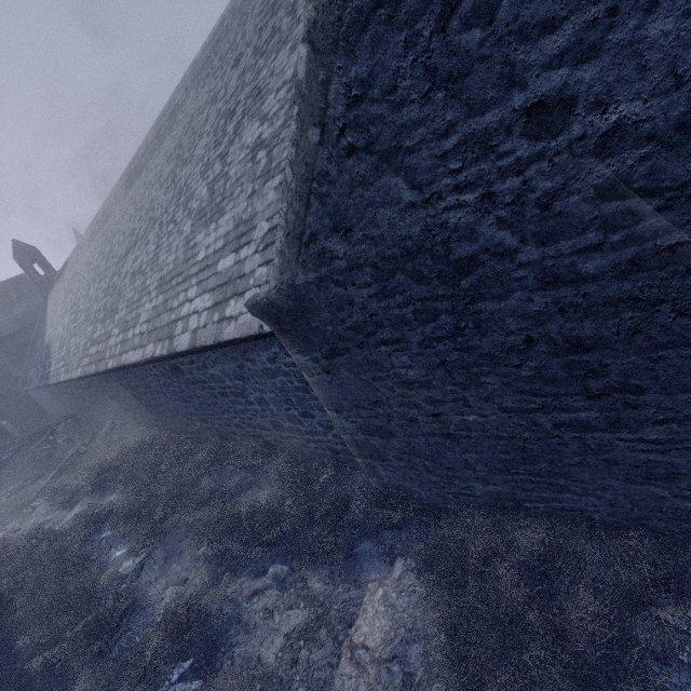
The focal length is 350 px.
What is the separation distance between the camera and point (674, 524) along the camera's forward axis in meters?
2.71

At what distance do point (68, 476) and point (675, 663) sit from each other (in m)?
16.1

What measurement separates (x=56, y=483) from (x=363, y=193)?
47.1 ft

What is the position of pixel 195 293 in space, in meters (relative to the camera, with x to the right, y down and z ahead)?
(-2.66, -0.93, 6.15)

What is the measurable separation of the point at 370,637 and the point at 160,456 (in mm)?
8028

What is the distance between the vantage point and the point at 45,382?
58.6 ft

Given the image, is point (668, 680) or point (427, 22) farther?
point (668, 680)

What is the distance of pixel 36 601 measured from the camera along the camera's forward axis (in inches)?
233

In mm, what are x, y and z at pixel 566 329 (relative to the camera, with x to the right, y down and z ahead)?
(1445, -102, 2262)

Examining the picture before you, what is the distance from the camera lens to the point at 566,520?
3268 mm

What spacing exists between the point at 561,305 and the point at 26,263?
38.4 m

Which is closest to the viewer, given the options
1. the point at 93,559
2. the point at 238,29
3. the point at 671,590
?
the point at 671,590

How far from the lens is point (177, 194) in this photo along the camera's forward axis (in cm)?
825

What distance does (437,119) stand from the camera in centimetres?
194

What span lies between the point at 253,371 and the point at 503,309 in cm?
410

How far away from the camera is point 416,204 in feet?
7.41

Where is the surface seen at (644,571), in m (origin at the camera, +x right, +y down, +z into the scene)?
(2.33, 1.77, 2.70)

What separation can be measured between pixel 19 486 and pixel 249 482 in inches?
540

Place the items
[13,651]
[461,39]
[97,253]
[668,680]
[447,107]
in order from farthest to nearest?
[97,253] → [13,651] → [668,680] → [447,107] → [461,39]

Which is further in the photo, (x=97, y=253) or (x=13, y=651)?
(x=97, y=253)

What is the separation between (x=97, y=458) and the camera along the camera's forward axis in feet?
37.7

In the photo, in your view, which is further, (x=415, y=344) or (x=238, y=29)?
(x=238, y=29)

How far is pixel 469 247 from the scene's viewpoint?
2258 millimetres
